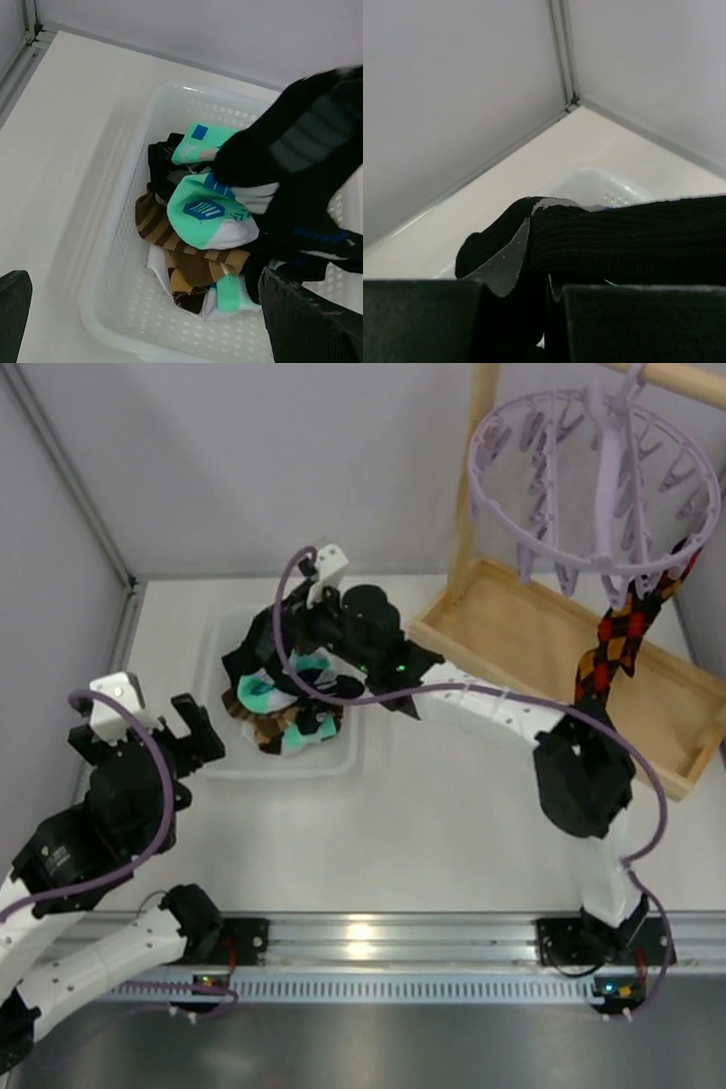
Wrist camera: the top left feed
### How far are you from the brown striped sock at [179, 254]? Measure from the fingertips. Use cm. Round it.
31

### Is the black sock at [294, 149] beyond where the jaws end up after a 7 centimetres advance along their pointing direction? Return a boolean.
true

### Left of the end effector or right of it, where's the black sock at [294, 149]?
right

